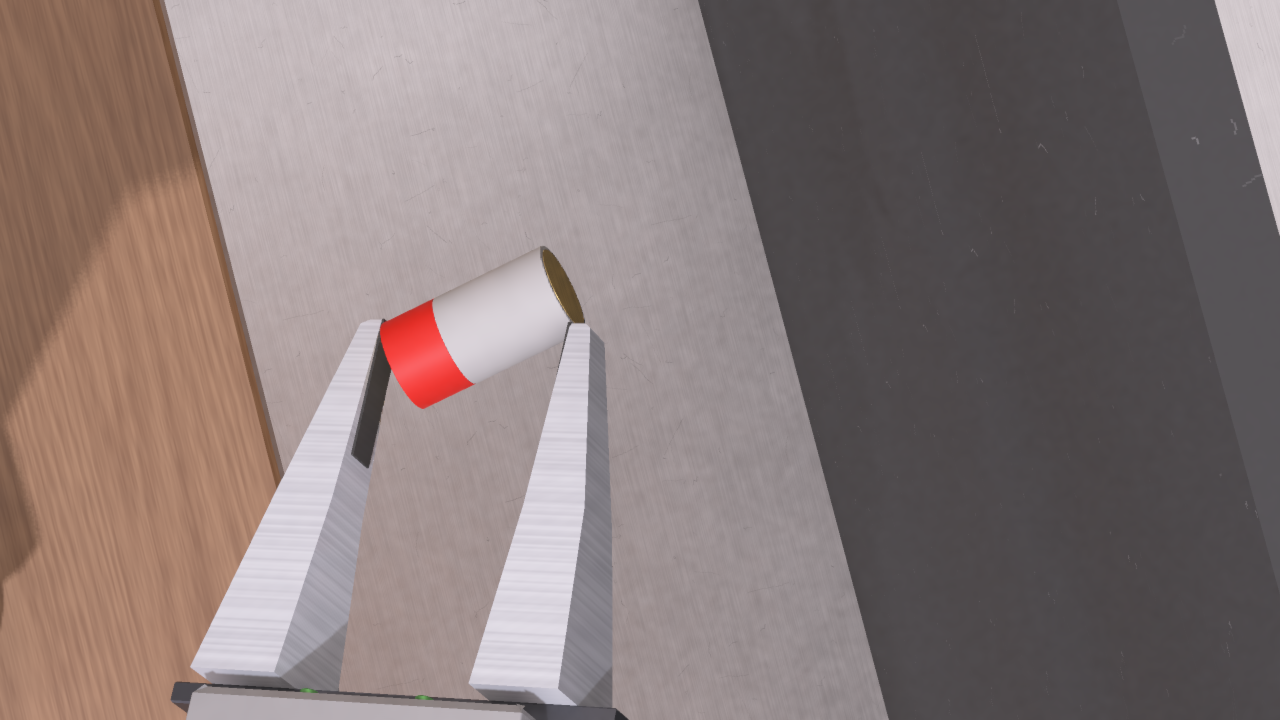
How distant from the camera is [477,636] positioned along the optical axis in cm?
231.7

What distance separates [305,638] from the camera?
117.5 centimetres

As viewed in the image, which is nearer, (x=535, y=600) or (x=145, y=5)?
(x=535, y=600)

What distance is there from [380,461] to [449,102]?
19.4 cm

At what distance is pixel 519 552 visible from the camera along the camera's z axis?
1.15 metres

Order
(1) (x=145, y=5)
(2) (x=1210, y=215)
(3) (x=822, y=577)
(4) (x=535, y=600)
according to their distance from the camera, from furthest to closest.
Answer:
(3) (x=822, y=577)
(1) (x=145, y=5)
(4) (x=535, y=600)
(2) (x=1210, y=215)

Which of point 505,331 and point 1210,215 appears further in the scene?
point 505,331

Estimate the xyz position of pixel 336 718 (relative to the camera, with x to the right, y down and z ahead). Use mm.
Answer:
(-78, 92, 1140)

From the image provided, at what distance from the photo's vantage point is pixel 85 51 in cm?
138.9

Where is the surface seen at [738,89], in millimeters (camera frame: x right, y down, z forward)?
(49, -135, 2210)

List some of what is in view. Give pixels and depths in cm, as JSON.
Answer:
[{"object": "battery", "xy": [481, 327], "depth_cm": 118.8}]

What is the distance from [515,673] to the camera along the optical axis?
1132 millimetres

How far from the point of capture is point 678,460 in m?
2.33

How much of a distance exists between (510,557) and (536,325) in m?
0.07

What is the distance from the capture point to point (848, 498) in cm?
218.1

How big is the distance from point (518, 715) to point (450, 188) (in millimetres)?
1235

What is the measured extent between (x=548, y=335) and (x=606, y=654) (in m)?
0.09

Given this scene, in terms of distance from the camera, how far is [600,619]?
115.6cm
